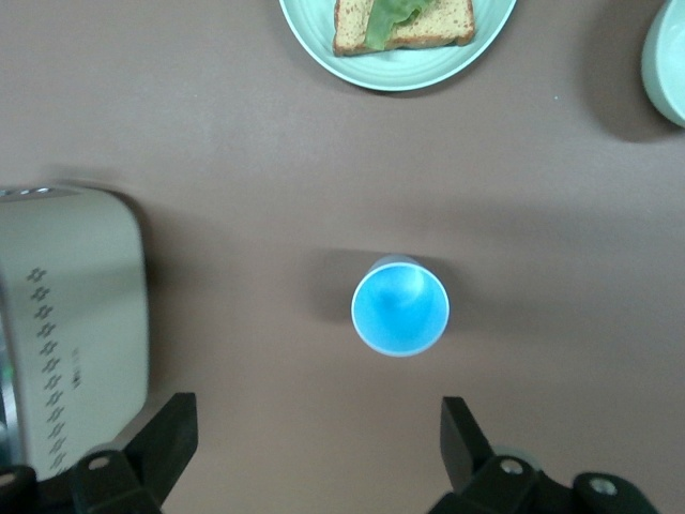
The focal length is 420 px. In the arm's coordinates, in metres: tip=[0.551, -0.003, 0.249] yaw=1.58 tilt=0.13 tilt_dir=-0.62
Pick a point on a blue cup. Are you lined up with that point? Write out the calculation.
Blue cup: at (400, 302)
Going straight down, the gripper lands at: (354, 275)
Gap right in the image ≈ 0.045 m
Gap up in the image ≈ -0.026 m
Image right, in the arm's axes = (cos(yaw), sin(yaw)) = (cos(1.58), sin(1.58)) = (-0.009, 1.000)
Image up, in the arm's axes = (-sin(yaw), cos(yaw)) = (-1.000, -0.009)
Move = gap right × image right + gap up × image up = 0.045 × (-0.009, 1.000) + (-0.026) × (-1.000, -0.009) = (0.026, 0.045) m
Goal = tip + move = (0.551, -0.003) + (0.026, 0.045) = (0.577, 0.042) m
Distance to move = √(0.026² + 0.045²) = 0.052 m
Lined up (within 0.02 m)? 0.052 ≥ 0.02, so no
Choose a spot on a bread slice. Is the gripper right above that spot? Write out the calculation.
Bread slice: at (445, 21)
Going straight down, the gripper lands at: (354, 275)
Gap right in the image ≈ 0.080 m
Gap up in the image ≈ 0.216 m
Image right, in the arm's axes = (cos(yaw), sin(yaw)) = (cos(1.58), sin(1.58)) = (-0.009, 1.000)
Image up, in the arm's axes = (-sin(yaw), cos(yaw)) = (-1.000, -0.009)
Move = gap right × image right + gap up × image up = 0.080 × (-0.009, 1.000) + 0.216 × (-1.000, -0.009) = (-0.217, 0.078) m
Goal = tip + move = (0.551, -0.003) + (-0.217, 0.078) = (0.334, 0.075) m
Distance to move = √((-0.217)² + 0.078²) = 0.231 m
Lined up (within 0.02 m)? 0.231 ≥ 0.02, so no
